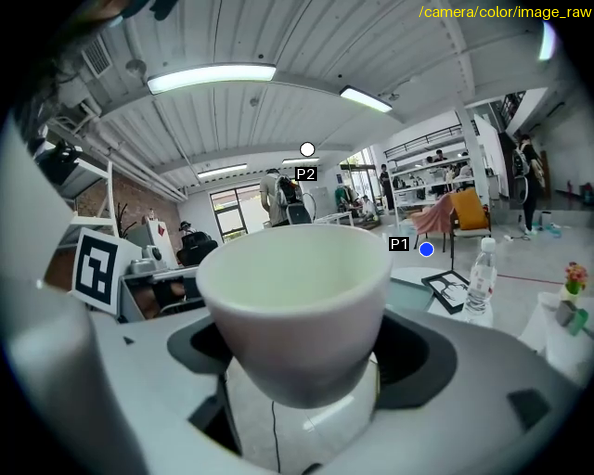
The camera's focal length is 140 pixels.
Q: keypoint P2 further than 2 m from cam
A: Yes
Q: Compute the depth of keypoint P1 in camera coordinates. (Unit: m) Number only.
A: 1.83
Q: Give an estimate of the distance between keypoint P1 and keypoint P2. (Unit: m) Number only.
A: 3.48
